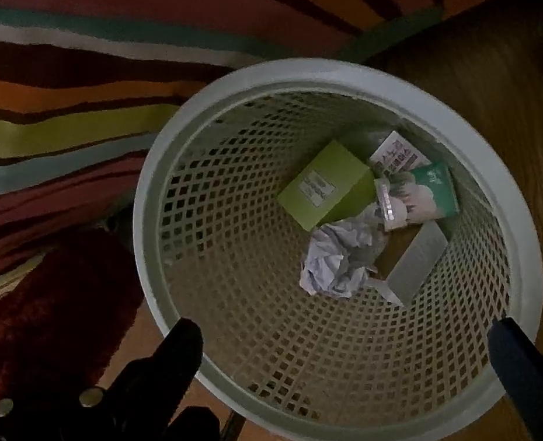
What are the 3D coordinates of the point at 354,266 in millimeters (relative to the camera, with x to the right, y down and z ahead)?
(71, 40, 303)

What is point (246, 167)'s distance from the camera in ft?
0.974

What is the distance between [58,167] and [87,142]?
2.8 cm

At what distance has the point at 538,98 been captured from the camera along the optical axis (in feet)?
0.894

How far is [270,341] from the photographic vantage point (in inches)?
11.70

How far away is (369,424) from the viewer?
0.215 m

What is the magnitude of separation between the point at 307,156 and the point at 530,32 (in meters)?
0.274

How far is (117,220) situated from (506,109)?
1.509ft

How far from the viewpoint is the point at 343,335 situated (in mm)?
308

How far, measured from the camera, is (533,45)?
25.8 centimetres

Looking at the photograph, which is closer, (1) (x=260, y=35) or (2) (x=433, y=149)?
(1) (x=260, y=35)

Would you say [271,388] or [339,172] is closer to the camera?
[271,388]

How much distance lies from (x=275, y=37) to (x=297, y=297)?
0.247 m

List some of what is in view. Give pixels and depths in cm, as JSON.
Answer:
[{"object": "green box", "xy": [326, 193], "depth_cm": 33.0}, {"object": "crumpled grey paper", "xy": [341, 260], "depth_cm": 28.6}, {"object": "green-and-pink packet", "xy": [417, 196], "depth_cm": 30.5}, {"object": "pale lattice waste basket", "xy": [522, 307], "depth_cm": 13.3}, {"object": "small printed carton", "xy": [399, 155], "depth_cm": 32.4}]

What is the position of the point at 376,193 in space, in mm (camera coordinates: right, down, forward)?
(99, -25, 328)

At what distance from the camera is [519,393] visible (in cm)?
7.4

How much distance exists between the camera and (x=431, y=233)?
32.1 centimetres

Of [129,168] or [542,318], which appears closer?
[129,168]
